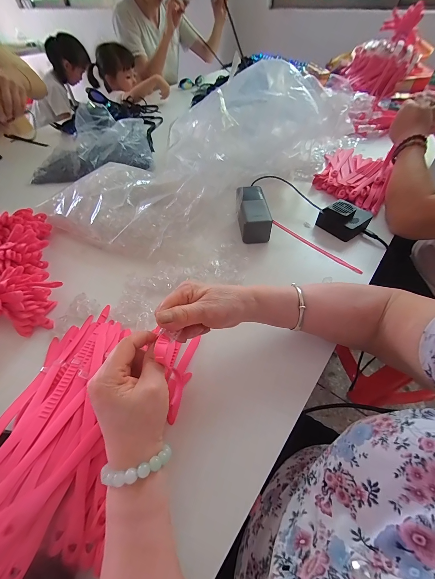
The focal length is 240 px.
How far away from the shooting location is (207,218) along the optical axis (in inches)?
21.66

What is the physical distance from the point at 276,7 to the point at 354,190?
2.254 m

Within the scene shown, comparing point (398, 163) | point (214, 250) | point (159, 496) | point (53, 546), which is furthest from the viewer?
point (398, 163)

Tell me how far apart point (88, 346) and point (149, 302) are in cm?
10.5

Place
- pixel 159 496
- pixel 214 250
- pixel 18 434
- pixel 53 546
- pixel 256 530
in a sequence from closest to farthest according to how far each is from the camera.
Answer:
pixel 159 496 < pixel 53 546 < pixel 18 434 < pixel 256 530 < pixel 214 250

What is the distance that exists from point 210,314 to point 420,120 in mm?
709

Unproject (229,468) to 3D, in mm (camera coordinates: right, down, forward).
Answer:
(14, 209, 278)

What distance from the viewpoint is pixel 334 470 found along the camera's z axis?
0.215 meters

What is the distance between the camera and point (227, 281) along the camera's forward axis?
0.406 metres

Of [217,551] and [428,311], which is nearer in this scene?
[217,551]

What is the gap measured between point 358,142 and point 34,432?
1016mm

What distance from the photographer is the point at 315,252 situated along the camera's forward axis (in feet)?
1.502

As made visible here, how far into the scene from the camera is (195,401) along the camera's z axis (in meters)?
0.313

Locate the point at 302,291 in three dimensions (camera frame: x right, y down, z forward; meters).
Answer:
(0.107, 0.003, 0.300)

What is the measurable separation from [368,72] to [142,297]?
1.302 metres

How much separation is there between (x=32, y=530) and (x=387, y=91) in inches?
59.99

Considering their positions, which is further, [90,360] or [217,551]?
[90,360]

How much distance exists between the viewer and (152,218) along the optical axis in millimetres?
479

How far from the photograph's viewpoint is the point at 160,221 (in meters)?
0.480

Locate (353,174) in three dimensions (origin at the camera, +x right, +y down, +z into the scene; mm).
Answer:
(333, -283, 582)

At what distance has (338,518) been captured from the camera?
195 mm

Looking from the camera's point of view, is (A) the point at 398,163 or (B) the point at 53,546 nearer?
(B) the point at 53,546

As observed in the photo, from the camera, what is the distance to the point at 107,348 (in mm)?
323
